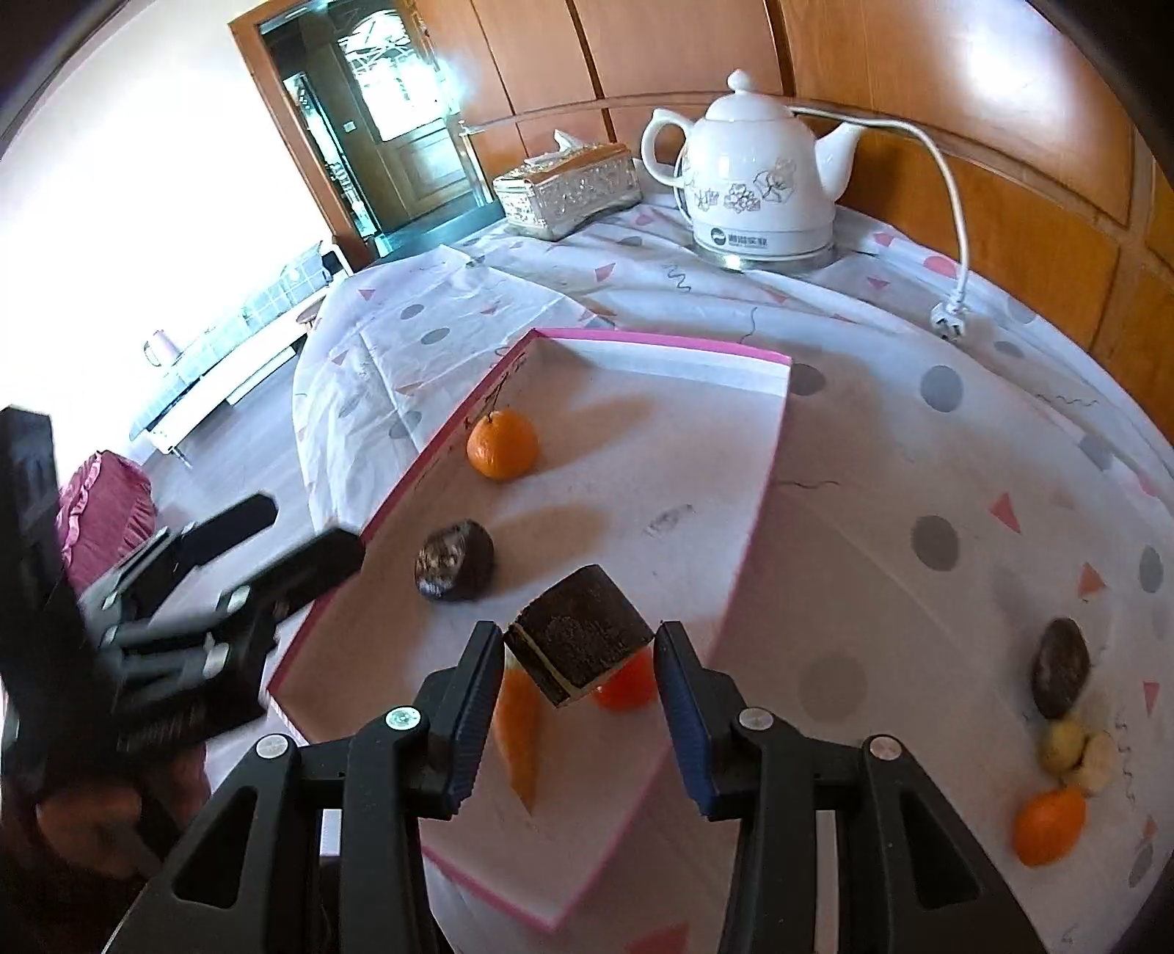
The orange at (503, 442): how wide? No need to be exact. 41 millimetres or so.
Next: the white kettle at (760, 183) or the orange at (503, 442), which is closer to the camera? The nearer one is the orange.
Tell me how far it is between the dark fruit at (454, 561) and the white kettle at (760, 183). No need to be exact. Best guess: 376 millimetres.
